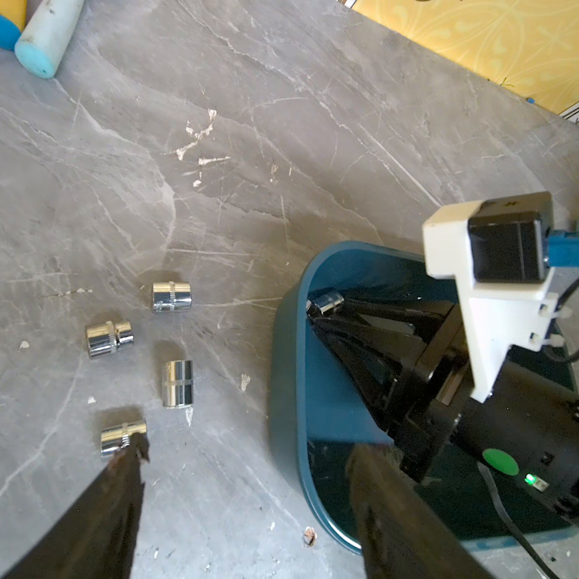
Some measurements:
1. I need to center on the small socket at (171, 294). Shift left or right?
Left.
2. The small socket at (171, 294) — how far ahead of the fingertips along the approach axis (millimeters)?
120 mm.
